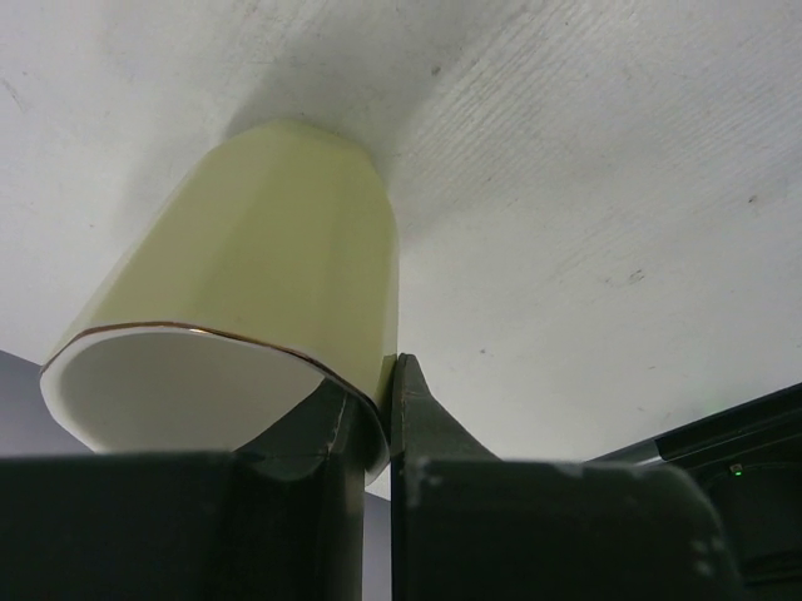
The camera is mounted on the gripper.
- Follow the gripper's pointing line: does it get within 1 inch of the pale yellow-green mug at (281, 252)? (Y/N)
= N
